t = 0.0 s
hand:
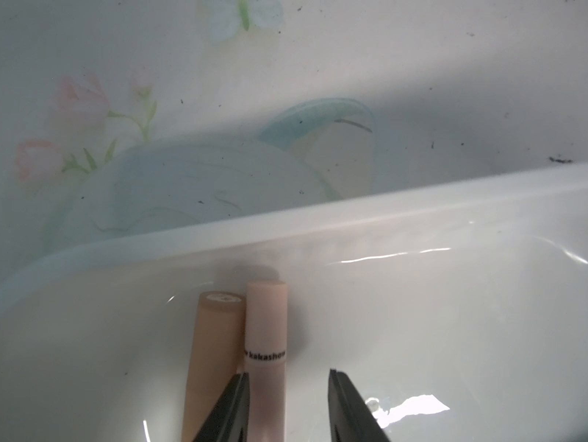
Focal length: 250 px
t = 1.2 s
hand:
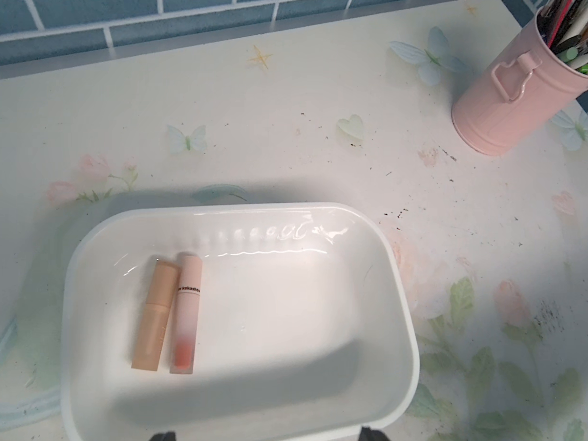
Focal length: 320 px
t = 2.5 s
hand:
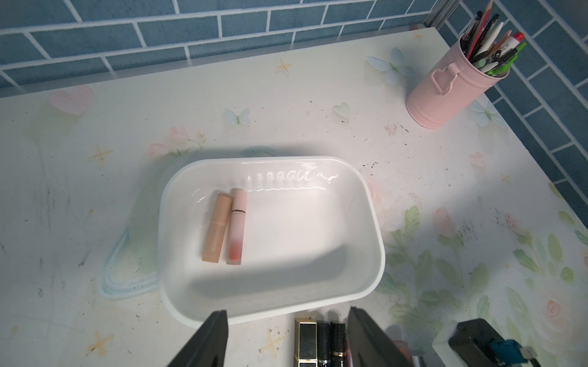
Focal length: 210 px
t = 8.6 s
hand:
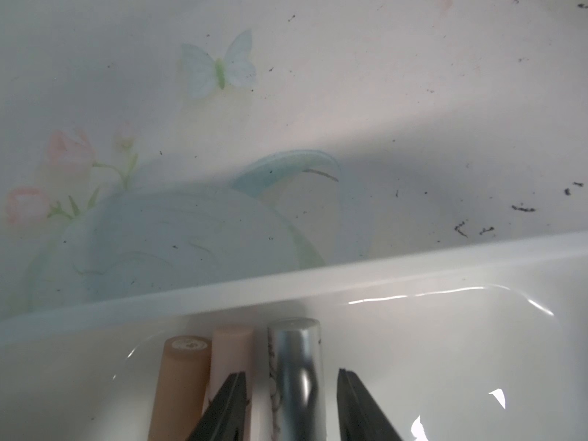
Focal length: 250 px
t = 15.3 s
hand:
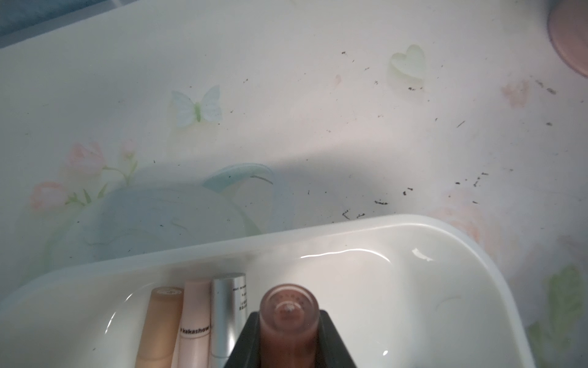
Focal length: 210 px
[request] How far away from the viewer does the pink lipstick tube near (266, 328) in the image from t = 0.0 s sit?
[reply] ~10 cm
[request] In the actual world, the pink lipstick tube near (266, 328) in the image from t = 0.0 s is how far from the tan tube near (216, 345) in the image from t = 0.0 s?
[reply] ~2 cm
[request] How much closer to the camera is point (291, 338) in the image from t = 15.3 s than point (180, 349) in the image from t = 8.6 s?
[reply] 3 cm
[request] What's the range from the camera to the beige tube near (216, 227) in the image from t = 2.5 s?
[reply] ~26 cm
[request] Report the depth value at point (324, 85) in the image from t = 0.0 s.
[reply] ~13 cm
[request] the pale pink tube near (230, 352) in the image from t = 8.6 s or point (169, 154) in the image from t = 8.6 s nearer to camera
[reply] the pale pink tube near (230, 352) in the image from t = 8.6 s
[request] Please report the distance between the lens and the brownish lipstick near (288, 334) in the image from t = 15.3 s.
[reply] ~7 cm
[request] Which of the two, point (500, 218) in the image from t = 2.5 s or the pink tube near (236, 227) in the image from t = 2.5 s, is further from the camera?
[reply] point (500, 218) in the image from t = 2.5 s
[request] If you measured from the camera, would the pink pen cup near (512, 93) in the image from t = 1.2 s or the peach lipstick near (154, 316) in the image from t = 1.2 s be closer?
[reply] the peach lipstick
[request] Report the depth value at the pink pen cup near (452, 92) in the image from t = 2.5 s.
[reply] ~35 cm
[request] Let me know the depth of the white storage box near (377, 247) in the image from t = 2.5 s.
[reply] ~25 cm
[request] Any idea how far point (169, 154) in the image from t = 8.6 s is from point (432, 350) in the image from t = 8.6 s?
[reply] ~16 cm
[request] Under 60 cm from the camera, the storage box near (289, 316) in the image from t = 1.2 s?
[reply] yes
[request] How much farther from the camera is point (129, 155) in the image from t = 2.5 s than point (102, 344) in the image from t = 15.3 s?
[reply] 15 cm
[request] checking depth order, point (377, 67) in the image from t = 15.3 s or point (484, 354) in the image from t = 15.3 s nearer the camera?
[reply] point (484, 354) in the image from t = 15.3 s
